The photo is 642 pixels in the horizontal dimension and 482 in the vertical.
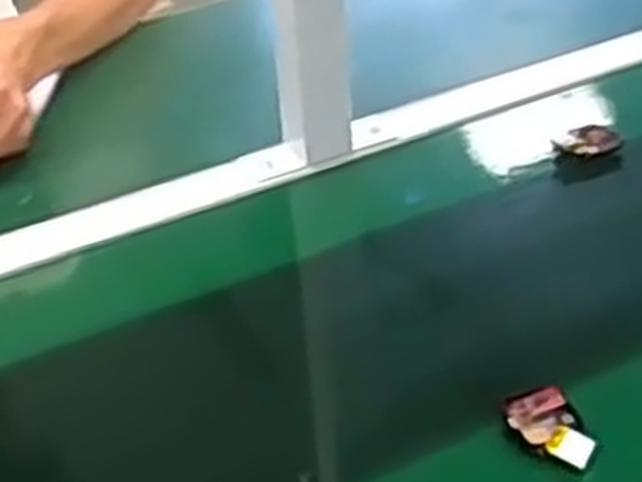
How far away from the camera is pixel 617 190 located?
0.87 meters

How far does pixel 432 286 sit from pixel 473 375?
3.06 inches

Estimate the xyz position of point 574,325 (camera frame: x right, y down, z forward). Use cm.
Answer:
(18.9, 6.3, 91.8)

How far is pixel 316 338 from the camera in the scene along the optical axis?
3.299 feet

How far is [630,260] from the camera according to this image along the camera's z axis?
34.52 inches

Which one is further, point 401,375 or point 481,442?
point 401,375

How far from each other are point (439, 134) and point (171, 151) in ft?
0.86

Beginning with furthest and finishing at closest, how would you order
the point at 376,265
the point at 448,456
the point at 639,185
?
the point at 376,265 → the point at 639,185 → the point at 448,456

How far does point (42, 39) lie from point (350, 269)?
289 millimetres

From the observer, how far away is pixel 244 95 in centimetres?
107.6

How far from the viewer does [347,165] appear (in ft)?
3.08

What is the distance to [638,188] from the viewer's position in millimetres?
859

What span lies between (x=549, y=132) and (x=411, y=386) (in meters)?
0.23

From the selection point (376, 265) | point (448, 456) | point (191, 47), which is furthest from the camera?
point (191, 47)

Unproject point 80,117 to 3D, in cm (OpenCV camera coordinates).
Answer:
(-20.3, -10.4, 107.7)

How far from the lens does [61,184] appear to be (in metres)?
1.06

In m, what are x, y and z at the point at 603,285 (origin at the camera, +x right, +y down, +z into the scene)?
(0.206, 0.032, 0.896)

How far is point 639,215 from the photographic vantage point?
2.831ft

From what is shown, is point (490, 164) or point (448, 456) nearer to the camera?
point (448, 456)

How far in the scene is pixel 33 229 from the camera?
0.84 metres

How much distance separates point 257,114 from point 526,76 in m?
0.27
